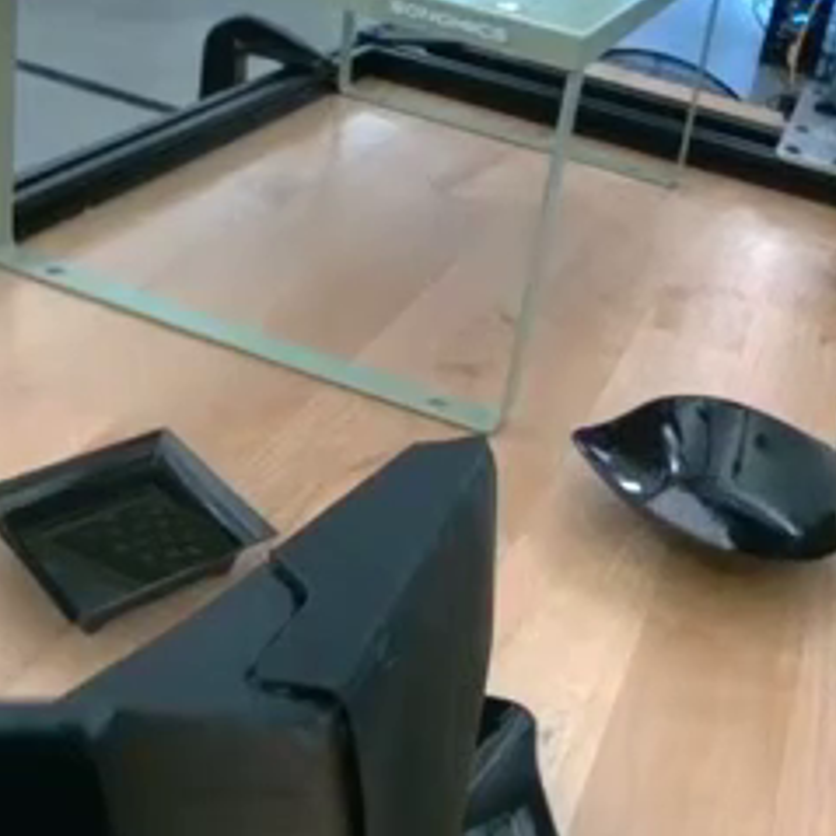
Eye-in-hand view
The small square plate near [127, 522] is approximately 5.7 centimetres in width.
